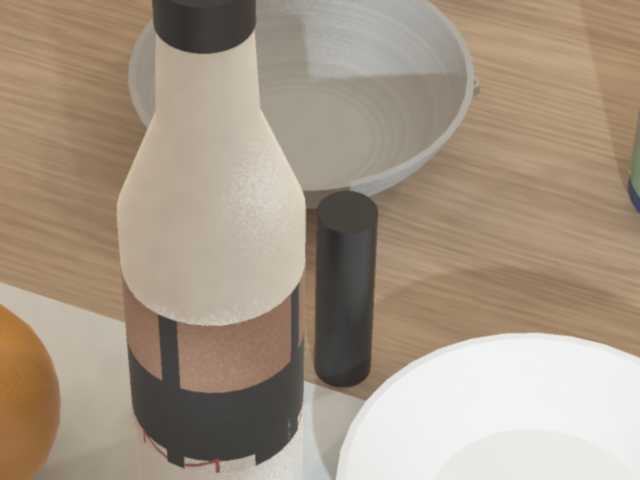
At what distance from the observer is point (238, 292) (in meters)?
0.629

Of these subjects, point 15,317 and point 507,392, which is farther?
point 507,392

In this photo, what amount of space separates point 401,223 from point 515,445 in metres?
0.126

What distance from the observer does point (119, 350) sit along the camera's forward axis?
0.783 m

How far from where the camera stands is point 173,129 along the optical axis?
1.974 ft

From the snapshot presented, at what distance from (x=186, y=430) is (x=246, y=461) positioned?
0.026 meters

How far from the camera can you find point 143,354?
2.174 feet

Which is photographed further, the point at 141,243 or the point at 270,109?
the point at 270,109

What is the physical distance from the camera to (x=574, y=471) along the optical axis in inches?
29.09

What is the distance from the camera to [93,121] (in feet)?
2.873

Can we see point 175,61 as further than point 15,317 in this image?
No

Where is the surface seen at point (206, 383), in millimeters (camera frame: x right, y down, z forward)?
(-37, 47, 657)

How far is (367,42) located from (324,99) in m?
0.032

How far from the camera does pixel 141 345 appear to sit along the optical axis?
2.167ft

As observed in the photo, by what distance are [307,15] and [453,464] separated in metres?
0.242

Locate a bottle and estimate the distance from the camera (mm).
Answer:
[213, 262], 619 mm

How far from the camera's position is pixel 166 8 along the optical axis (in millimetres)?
570

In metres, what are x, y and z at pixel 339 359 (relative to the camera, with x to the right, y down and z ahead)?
(0.007, 0.045, 0.760)
